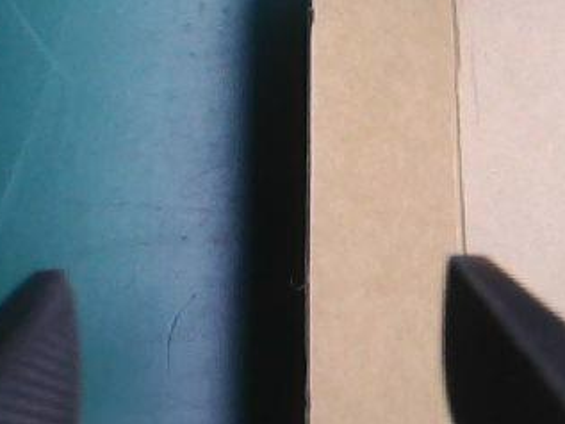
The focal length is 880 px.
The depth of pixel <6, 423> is 3.6 inches.
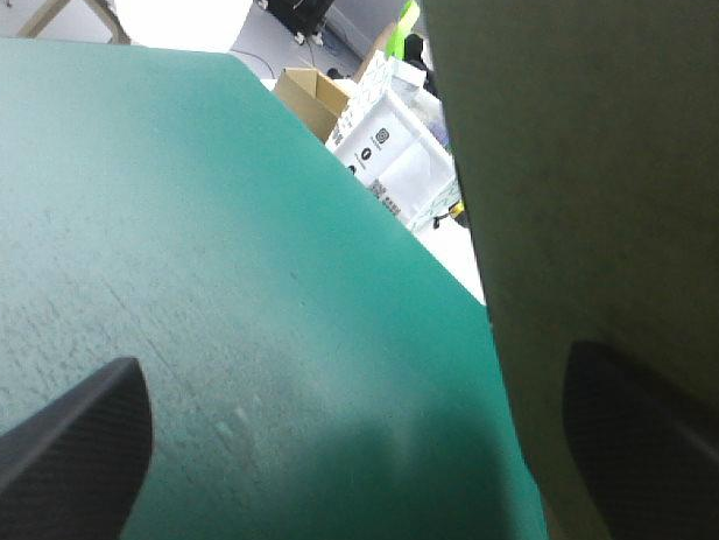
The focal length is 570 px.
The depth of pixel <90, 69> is 23.9 inches.
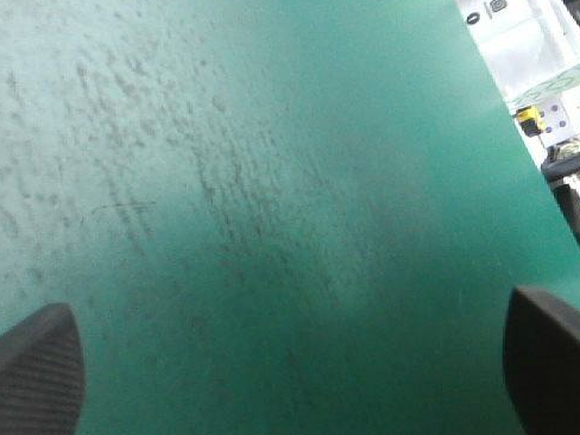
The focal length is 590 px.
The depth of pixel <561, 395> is 4.0 inches.
